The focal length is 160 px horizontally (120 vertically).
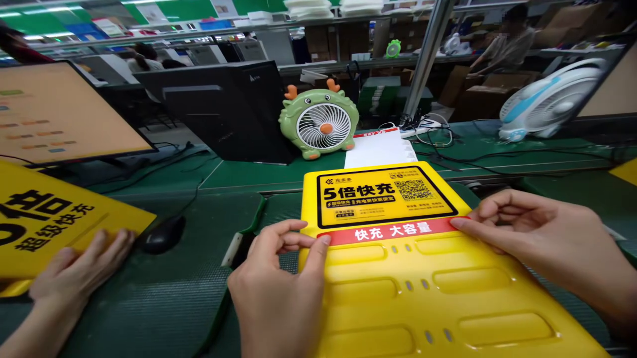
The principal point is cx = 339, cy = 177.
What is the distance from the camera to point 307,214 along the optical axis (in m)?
0.227

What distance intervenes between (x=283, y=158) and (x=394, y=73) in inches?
92.19

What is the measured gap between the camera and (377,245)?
0.595 ft

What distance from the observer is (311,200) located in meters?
0.245

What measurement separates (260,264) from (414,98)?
0.825 m

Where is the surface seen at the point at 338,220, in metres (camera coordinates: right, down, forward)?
(-0.001, 0.075, 0.212)

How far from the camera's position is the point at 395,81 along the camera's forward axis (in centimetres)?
180.1

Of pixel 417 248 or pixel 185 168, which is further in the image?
pixel 185 168

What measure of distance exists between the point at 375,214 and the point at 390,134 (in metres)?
0.540

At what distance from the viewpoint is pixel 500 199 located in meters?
0.167

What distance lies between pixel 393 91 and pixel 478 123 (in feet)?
4.416

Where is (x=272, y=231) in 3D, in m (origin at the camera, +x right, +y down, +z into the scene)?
(-0.061, 0.065, 0.147)

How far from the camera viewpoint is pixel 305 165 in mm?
586

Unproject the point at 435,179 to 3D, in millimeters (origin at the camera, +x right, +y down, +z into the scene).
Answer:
(157, 2, 260)

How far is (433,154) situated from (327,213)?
52.8 centimetres

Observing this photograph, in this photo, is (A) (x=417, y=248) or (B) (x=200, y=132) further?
(B) (x=200, y=132)

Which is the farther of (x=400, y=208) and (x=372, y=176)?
(x=372, y=176)

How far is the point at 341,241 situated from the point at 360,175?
142 mm

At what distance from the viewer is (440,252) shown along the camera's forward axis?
17.0 centimetres

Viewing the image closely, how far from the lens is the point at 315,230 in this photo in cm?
20.4

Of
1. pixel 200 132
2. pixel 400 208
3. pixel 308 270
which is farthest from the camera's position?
pixel 200 132

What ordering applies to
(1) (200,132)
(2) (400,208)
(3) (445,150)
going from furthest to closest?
(3) (445,150) > (1) (200,132) > (2) (400,208)

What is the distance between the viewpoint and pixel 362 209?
223mm
